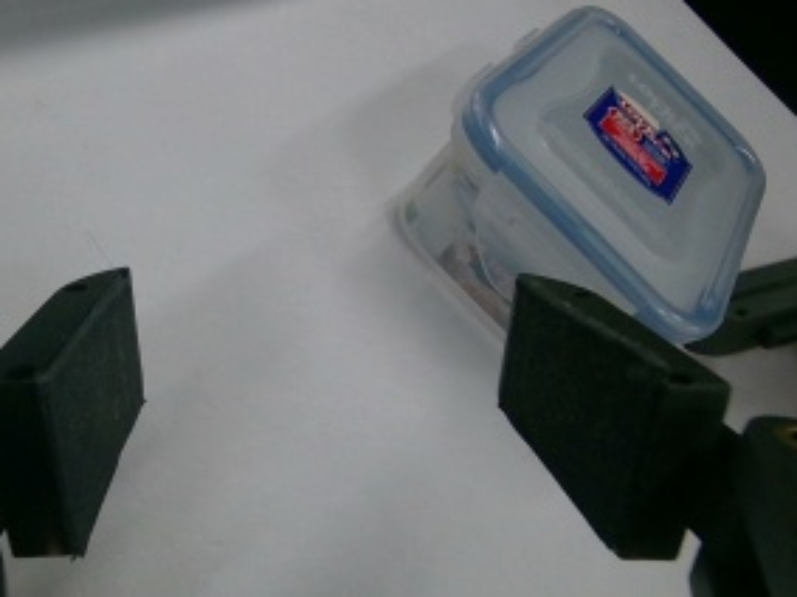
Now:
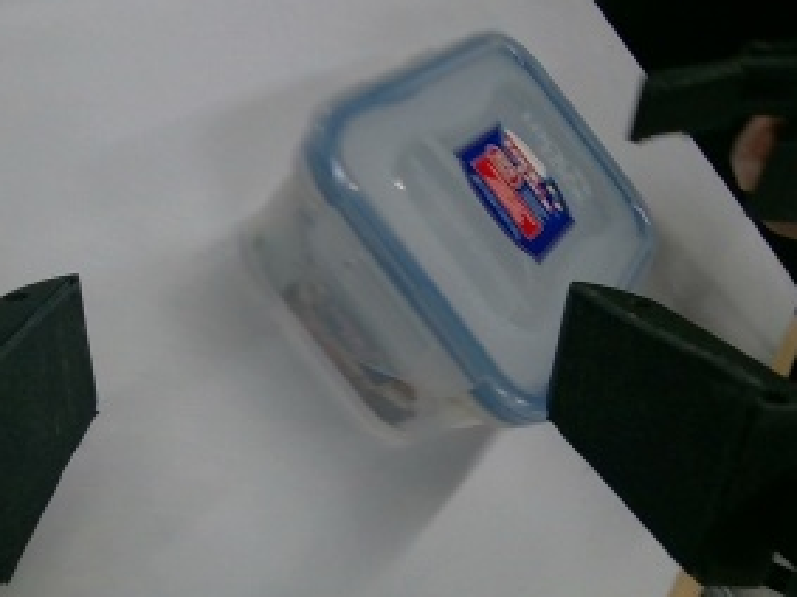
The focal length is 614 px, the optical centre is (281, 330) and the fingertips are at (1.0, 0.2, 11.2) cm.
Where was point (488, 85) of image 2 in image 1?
[595, 55]
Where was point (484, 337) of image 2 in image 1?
[639, 268]
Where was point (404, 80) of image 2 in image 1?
[528, 58]
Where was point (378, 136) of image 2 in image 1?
[521, 108]
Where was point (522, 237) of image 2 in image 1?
[652, 183]
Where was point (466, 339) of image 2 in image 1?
[625, 271]
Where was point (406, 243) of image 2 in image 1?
[563, 195]
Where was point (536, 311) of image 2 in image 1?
[676, 244]
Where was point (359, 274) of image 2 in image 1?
[523, 227]
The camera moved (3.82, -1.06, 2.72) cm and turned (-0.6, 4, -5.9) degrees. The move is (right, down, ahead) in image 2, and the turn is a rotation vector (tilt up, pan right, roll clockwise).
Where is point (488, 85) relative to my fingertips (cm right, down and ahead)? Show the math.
In image 1: (595, 55)
Lens distortion: small
With the camera's turn undone = (595, 55) rotated by (0.6, -4, 5.9) degrees = (570, 87)
Parallax in x = 570 - 488 = 82 px
Pixels from centre = 570 - 281 = 289 px
Depth = (focal length * move right - pixels from centre * move ahead) / parallax = (614 * 3.82 - 289 * 2.72) / 82 = (2345.48 - 786.08) / 82 = 1559.4 / 82 = 19.0 cm
Right of the camera = (x - centre x) * depth / focal length = (488 - 281) * 19.0 / 614 = 6.4 cm
Down from the camera = (y - centre y) * depth / focal length = (85 - 330) * 19.0 / 614 = -7.6 cm
Offset = (right, down, depth) - fingertips = (6.4, -7.6, 19.0) - (1.0, 0.2, 11.2) = (5.4, -7.8, 7.8) cm
If I closed now, would that point be between the fingertips? no
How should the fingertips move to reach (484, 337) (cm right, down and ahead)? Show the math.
In image 1: (639, 268)
Lens distortion: small
With the camera's turn undone = (639, 268) rotated by (0.6, -4, 5.9) degrees = (589, 298)
Parallax in x = 589 - 484 = 105 px
Pixels from centre = 589 - 281 = 308 px
Depth = (focal length * move right - pixels from centre * move ahead) / parallax = (614 * 3.82 - 308 * 2.72) / 105 = (2345.48 - 837.76) / 105 = 1507.72 / 105 = 14.4 cm
Right of the camera = (x - centre x) * depth / focal length = (484 - 281) * 14.4 / 614 = 4.8 cm
Down from the camera = (y - centre y) * depth / focal length = (337 - 330) * 14.4 / 614 = 0.2 cm
Offset = (right, down, depth) - fingertips = (4.8, 0.2, 14.4) - (1.0, 0.2, 11.2) = (3.8, 0.0, 3.2) cm
If I closed now, would that point be between the fingertips? no
